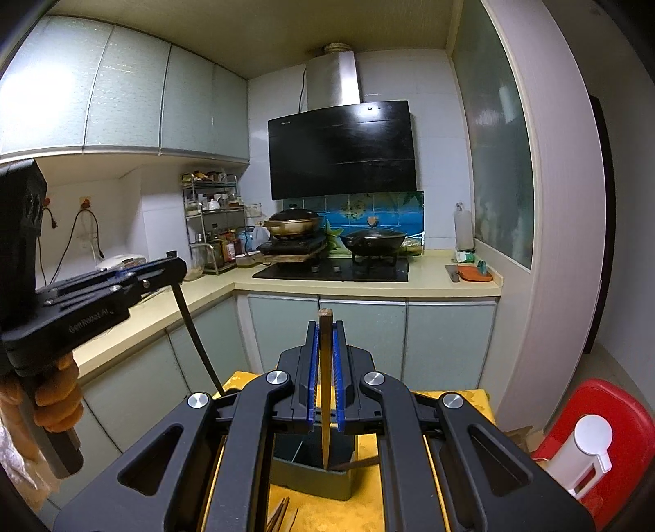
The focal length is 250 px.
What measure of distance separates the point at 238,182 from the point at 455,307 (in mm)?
1561

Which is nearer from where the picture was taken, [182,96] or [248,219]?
[182,96]

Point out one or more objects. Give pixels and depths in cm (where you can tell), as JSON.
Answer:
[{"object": "slim brown wooden chopstick", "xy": [326, 393]}, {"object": "worktop", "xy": [369, 483], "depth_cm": 30.3}]

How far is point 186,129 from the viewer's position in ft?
3.351

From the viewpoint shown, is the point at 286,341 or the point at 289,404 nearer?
the point at 289,404

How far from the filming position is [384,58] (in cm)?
114.6

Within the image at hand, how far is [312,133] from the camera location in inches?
50.96

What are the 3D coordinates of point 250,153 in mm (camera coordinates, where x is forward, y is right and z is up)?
(1575, -521, 806)

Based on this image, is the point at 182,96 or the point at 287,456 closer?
the point at 287,456

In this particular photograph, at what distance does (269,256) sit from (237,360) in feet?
1.866

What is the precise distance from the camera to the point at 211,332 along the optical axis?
40.33 inches

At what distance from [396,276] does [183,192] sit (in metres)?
1.253

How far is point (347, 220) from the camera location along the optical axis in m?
1.505

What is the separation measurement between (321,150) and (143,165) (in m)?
0.983

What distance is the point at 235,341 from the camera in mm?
1202

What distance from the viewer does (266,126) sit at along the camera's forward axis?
149.3 centimetres

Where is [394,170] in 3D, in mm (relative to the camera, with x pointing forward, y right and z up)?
(1230, 366, 523)

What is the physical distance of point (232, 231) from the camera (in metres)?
1.564
